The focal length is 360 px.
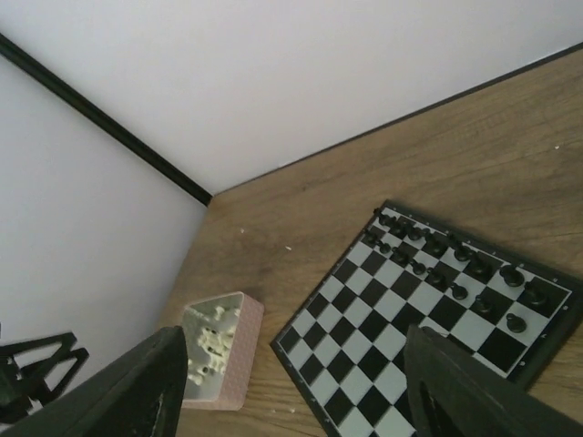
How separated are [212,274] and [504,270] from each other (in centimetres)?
59.0

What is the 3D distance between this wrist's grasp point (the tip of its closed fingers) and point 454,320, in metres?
0.34

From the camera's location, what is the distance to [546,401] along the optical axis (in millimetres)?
302

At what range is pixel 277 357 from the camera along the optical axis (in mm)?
508

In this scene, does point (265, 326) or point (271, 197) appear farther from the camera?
point (271, 197)

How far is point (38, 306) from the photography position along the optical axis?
0.73m

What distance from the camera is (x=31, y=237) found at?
0.74 m

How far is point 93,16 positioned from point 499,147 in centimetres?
74.6

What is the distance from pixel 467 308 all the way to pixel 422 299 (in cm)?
5.2

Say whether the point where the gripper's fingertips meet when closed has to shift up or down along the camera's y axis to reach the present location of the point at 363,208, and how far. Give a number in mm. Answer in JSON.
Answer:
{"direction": "up", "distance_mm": 50}

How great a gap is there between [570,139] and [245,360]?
52.7 centimetres

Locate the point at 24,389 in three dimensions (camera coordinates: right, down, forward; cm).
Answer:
(-28.5, 18.3, 37.8)

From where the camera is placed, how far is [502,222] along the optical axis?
0.42m

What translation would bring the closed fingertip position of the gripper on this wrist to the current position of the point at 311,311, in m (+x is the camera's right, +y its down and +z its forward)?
(0.030, 0.100, 0.417)

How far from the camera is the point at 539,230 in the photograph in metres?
0.38

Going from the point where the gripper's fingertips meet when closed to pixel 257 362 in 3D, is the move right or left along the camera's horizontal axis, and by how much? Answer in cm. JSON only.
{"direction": "left", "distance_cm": 5.2}

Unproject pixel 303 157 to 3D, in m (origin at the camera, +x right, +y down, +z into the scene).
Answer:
(0.033, -0.146, 0.844)

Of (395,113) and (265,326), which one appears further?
(395,113)

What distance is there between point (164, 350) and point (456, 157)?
1.744 feet

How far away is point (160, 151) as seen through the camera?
3.179 feet

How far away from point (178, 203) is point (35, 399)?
0.64 meters

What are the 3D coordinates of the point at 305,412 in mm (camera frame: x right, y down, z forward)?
(20, 246, 446)

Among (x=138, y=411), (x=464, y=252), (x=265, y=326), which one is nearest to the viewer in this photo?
(x=138, y=411)

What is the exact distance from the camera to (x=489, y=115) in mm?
522

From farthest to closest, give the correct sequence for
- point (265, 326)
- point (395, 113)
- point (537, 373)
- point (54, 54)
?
point (54, 54), point (395, 113), point (265, 326), point (537, 373)

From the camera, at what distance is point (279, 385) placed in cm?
49.9

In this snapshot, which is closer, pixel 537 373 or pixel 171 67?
pixel 537 373
